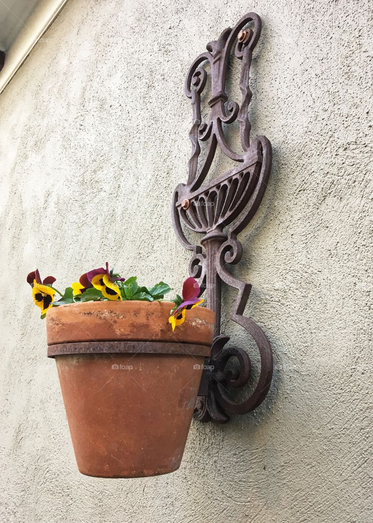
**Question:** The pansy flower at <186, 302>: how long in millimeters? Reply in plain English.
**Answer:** The span of the pansy flower at <186, 302> along its longest direction is 47 millimeters.

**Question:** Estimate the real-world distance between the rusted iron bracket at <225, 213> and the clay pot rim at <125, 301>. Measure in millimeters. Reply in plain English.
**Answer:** In the real scene, the rusted iron bracket at <225, 213> and the clay pot rim at <125, 301> are separated by 170 millimeters, point to point.

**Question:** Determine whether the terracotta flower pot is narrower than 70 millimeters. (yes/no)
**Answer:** No

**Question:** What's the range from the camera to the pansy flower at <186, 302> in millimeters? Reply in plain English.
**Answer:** The camera sees the pansy flower at <186, 302> at a depth of 606 millimeters.

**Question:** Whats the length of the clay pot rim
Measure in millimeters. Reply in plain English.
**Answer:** The physical length of the clay pot rim comes to roughly 139 millimeters.

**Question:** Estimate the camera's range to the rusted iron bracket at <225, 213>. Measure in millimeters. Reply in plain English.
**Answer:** The distance between the lens and the rusted iron bracket at <225, 213> is 738 millimeters.

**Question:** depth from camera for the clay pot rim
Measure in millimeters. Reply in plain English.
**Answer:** Looking through the camera, the clay pot rim is about 623 millimeters away.

